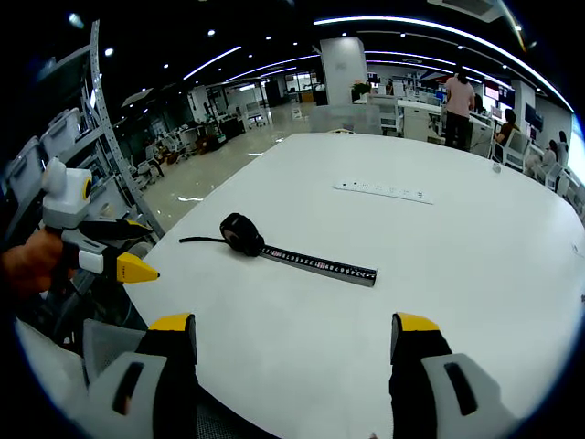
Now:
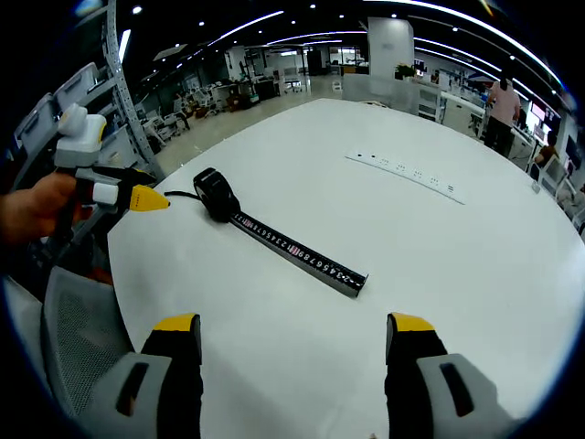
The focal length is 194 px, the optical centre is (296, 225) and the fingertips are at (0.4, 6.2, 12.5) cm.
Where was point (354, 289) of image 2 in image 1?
[371, 280]
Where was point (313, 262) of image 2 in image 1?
[337, 269]
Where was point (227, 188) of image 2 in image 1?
[253, 228]
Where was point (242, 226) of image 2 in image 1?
[271, 256]
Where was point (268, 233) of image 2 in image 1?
[296, 257]
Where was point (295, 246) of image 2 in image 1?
[321, 262]
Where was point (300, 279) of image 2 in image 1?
[330, 284]
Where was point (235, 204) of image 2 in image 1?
[260, 240]
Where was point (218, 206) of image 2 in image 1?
[246, 244]
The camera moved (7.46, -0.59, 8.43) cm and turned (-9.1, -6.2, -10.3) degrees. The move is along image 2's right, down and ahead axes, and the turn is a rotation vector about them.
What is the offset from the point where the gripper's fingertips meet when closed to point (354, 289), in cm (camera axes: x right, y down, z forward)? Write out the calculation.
Same point in image 1: (371, 280)
Lens distortion: too large to triangulate
Estimated depth ≈ 20.5 cm
Right of the camera ≈ 6.6 cm
Down from the camera ≈ 7.3 cm
From the fingertips = (right, down, depth) - fingertips = (6.6, 7.3, 20.5) - (0.4, 6.2, 12.5) = (6.2, 1.1, 8.0) cm
Would the fingertips close on that exact spot? no
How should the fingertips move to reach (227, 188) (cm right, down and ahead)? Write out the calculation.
Same point in image 1: (253, 228)
Lens distortion: too large to triangulate
Estimated depth ≈ 30.3 cm
Right of the camera ≈ -11.4 cm
Down from the camera ≈ -6.1 cm
From the fingertips = (right, down, depth) - fingertips = (-11.4, -6.1, 30.3) - (0.4, 6.2, 12.5) = (-11.8, -12.3, 17.8) cm
Would the fingertips close on that exact spot? no
